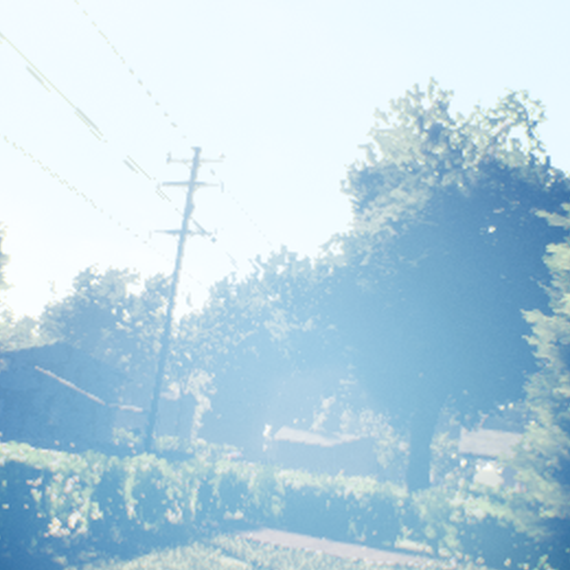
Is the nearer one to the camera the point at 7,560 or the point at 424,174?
the point at 7,560

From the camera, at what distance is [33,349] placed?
70442 mm

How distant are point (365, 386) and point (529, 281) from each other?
1255 centimetres

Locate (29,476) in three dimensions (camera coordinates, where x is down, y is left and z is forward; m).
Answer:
(3.46, 4.63, 12.43)

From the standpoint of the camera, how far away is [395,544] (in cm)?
2445

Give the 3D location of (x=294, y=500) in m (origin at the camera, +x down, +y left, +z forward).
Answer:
(7.58, -0.28, 24.78)

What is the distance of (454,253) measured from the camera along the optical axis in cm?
3754

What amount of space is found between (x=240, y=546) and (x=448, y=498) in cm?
927

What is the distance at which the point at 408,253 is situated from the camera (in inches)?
1358

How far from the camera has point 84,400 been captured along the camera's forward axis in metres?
60.4

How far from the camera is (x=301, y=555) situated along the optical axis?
1790cm

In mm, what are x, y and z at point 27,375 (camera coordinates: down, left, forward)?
(7980, 22659, 60251)

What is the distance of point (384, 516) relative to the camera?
23878 mm

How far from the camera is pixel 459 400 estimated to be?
133 feet

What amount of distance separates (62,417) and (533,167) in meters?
42.6

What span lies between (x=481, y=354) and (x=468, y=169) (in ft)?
32.1

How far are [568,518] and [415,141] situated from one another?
2247 cm

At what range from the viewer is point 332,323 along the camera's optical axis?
4173cm

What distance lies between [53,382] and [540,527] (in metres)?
48.8
